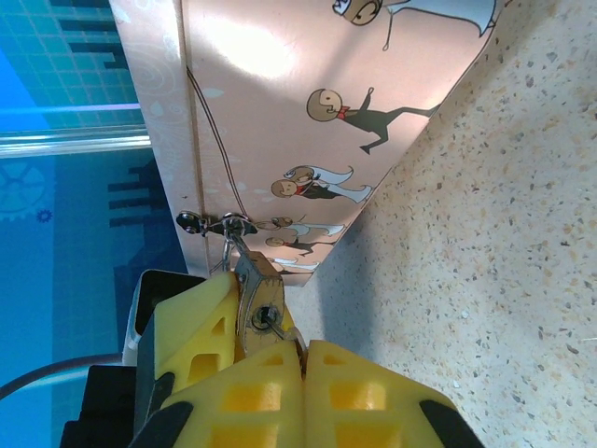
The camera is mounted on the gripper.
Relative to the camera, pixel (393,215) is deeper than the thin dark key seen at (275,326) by 10.4 cm.
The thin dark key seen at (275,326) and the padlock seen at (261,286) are 1.6 cm apart.
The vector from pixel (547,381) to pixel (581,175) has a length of 7.6 cm.
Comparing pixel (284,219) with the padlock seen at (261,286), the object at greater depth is pixel (284,219).
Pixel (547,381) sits 13.3 cm from the camera.
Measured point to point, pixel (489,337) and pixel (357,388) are 11.4 cm apart.
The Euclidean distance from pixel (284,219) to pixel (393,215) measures 8.2 cm.
